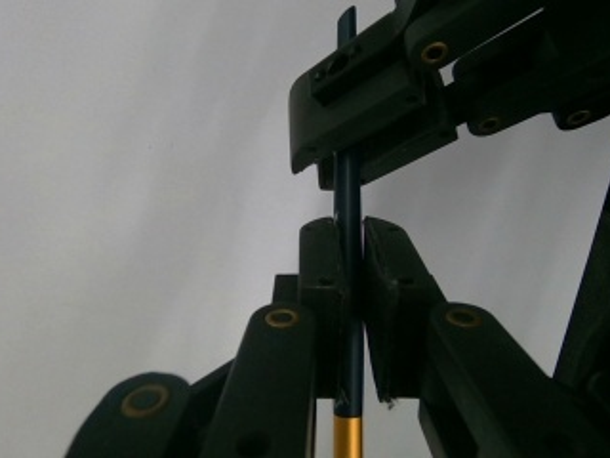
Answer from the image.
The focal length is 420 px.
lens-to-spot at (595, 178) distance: 196 millimetres.
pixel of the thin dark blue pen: (347, 191)
